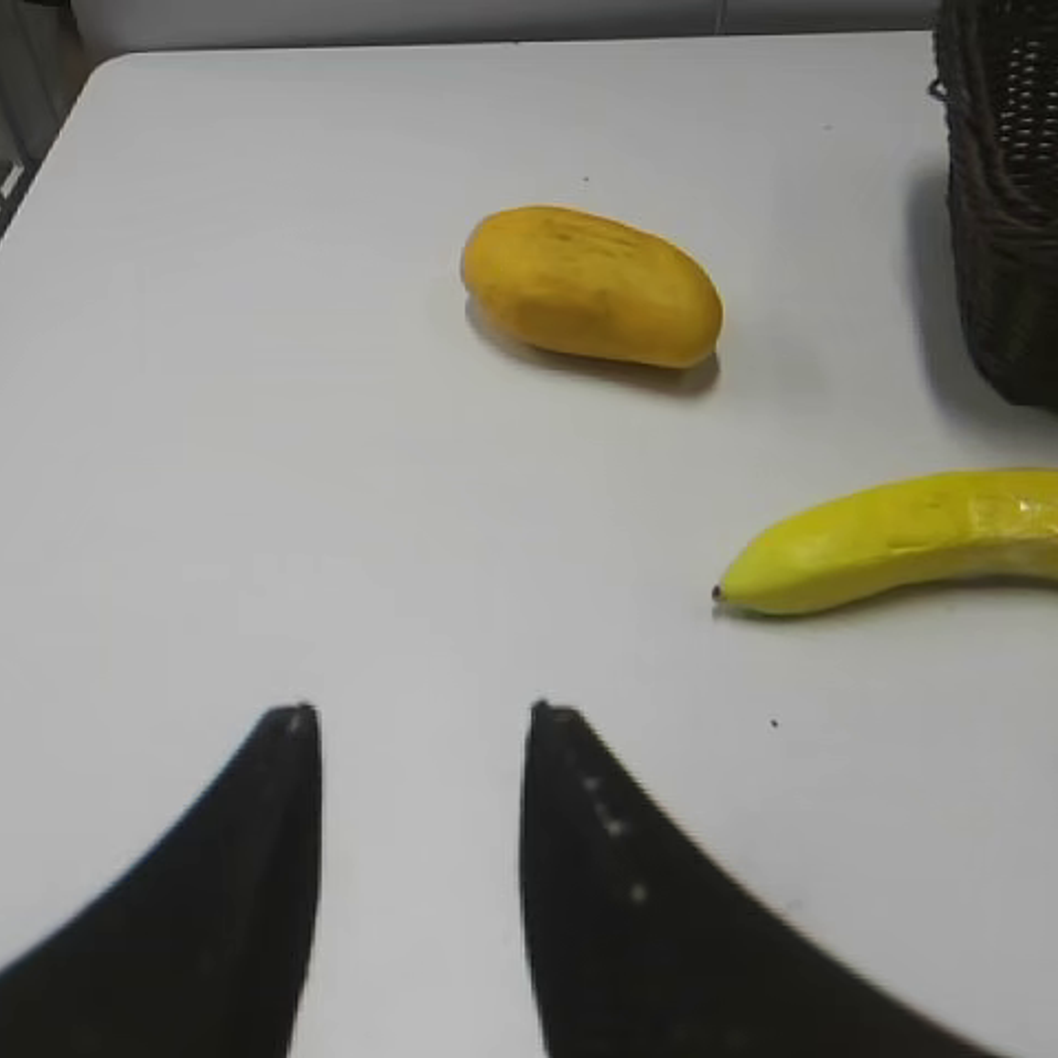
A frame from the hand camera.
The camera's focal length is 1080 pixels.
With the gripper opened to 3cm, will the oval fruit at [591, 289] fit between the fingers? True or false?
false
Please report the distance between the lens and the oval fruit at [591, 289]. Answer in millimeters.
approximately 412mm
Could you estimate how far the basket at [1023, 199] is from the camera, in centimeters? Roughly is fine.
approximately 36cm
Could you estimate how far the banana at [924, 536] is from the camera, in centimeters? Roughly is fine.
approximately 35cm
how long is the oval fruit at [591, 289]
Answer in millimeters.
approximately 103mm
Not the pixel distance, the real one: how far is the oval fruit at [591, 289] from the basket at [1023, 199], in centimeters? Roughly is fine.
approximately 14cm
